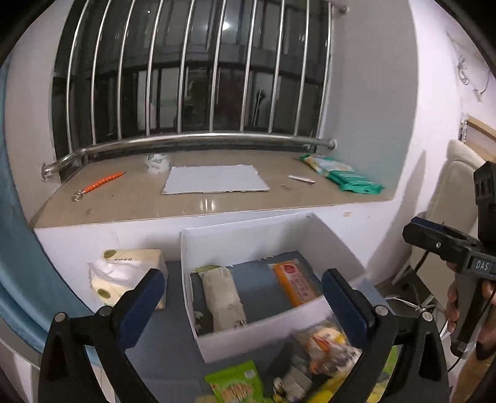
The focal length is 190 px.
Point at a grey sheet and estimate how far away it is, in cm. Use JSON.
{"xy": [214, 183], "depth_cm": 49.6}
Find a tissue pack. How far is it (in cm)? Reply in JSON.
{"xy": [124, 276], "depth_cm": 25.3}
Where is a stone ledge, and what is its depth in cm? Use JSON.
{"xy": [130, 201], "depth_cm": 39.1}
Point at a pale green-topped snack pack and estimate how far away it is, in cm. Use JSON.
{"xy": [222, 298], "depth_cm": 30.2}
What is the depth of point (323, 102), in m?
0.821
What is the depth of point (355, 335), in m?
0.062
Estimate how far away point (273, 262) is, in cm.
43.2
